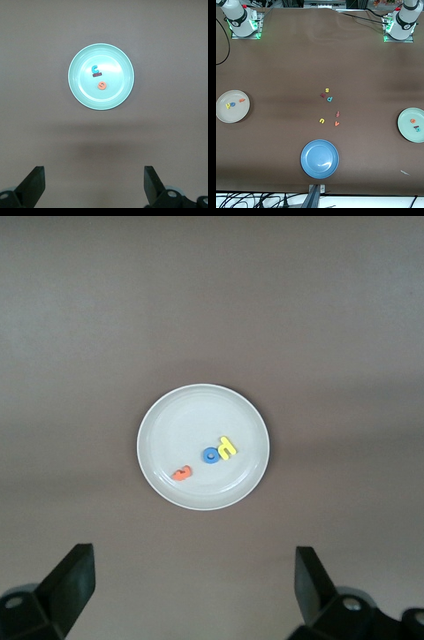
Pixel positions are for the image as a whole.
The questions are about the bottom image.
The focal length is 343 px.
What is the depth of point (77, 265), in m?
0.473
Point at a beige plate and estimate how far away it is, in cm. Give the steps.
Location: (158, 474)
Endpoints: (136, 447), (269, 447)
Size in the image = 269 - 136 = 133 px
Real size ≈ 19.9 cm
Distance from the camera = focal length × real size / size in the image = 343 × 19.9 / 133 = 51.3 cm
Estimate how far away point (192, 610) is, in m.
0.610
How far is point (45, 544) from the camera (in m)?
0.581
